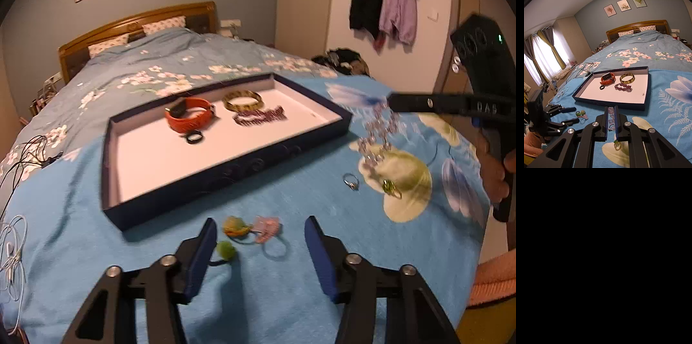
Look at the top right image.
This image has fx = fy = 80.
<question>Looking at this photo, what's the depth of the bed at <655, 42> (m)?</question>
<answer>0.935 metres</answer>
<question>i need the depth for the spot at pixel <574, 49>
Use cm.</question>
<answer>231.4 centimetres</answer>
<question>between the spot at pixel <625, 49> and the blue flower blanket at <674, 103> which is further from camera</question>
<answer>the spot at pixel <625, 49></answer>
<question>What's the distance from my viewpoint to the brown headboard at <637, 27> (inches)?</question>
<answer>62.8 inches</answer>
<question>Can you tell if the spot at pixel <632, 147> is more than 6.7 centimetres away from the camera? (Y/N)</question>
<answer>N</answer>
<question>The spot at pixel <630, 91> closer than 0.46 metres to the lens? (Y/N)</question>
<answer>Y</answer>
